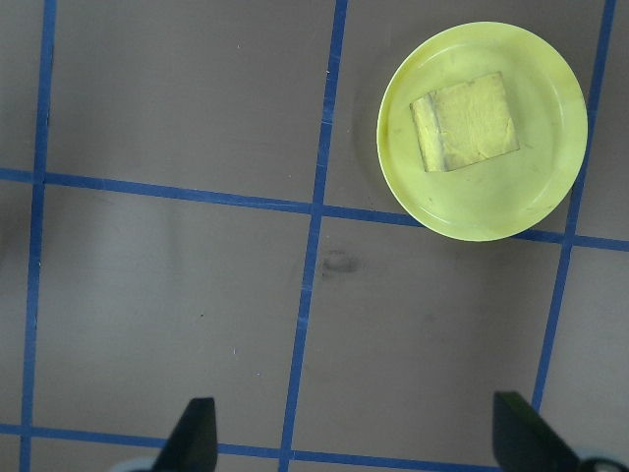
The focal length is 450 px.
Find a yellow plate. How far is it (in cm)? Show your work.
Location: (531, 202)
Edge pixels: (482, 22), (482, 241)
Span in the image = 241 - 22 = 219 px
Actual span ≈ 18.4 cm
Distance from the camera = focal length * actual span / span in the image = 450 * 18.4 / 219 = 37.8 cm
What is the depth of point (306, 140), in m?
0.399
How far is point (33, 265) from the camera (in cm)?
40.1
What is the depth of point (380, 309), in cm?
42.3
